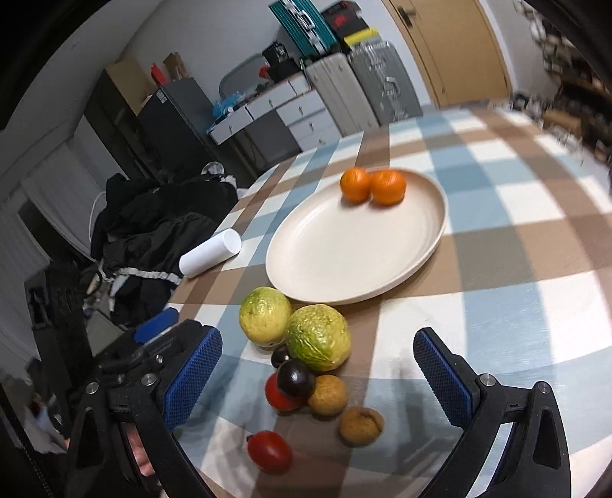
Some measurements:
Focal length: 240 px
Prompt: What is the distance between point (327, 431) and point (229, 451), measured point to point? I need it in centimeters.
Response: 9.8 centimeters.

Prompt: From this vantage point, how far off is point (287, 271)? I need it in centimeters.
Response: 26.0 centimeters.

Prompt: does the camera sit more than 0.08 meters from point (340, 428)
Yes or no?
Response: Yes.

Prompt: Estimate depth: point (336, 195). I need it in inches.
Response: 12.4 inches.

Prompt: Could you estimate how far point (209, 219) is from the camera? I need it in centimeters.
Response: 71.8 centimeters.

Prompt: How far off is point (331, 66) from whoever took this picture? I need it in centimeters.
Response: 129.9 centimeters.

